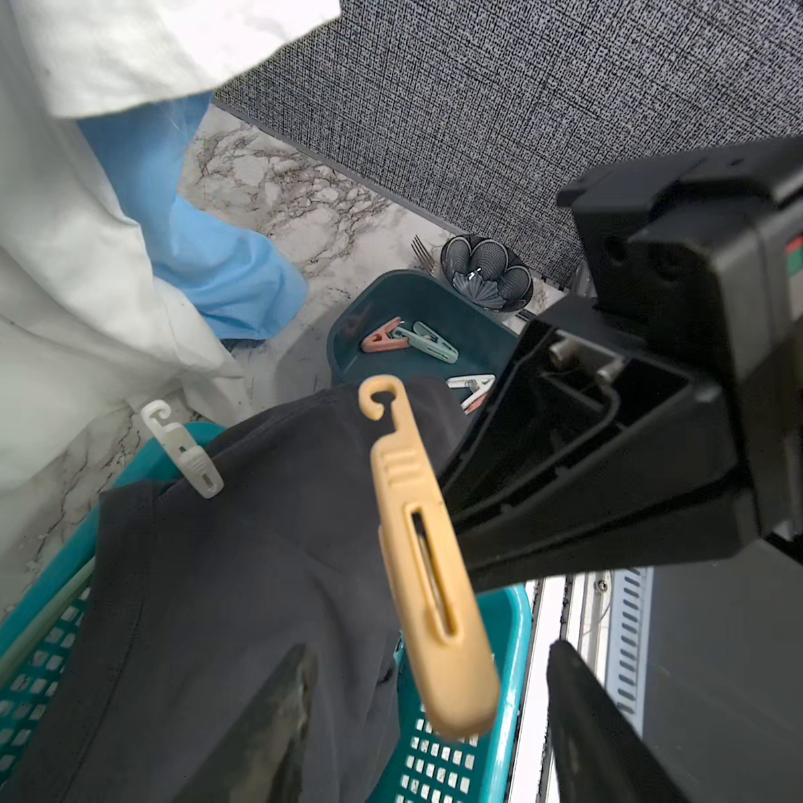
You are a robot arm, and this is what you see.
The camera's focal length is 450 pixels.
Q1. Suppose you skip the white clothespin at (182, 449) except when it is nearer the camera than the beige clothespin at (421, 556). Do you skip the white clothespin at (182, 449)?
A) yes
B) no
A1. A)

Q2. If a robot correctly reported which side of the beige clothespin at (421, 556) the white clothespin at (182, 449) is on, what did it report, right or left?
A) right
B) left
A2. B)

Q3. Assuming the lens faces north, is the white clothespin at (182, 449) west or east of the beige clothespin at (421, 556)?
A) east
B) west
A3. B)

